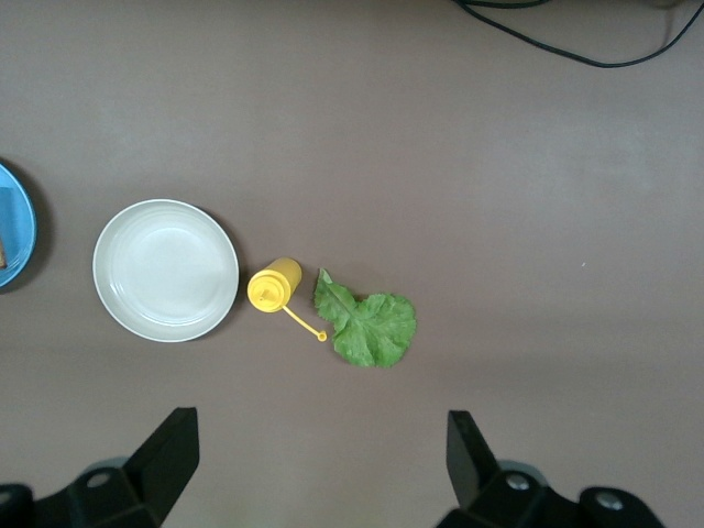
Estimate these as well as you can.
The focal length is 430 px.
Checking: how far is the spot at (323, 440) from my camera right now? Answer in centimetres. Around 64.1 cm.
The spot at (323, 440) from the spot at (601, 240), distance? Answer in centimetres. It comes to 50.1 cm.
Nearer to camera: the spot at (479, 473), or the spot at (601, 240)? The spot at (479, 473) is closer.
What's the depth of the spot at (508, 121) in this frame? Answer in centimetres. That's 57.8 cm.
What's the distance from my viewpoint to the spot at (52, 229)? Answer in centimetres. The depth is 58.8 cm.
What is the depth value of the spot at (535, 48)? Answer in centimetres. 56.5 cm from the camera.
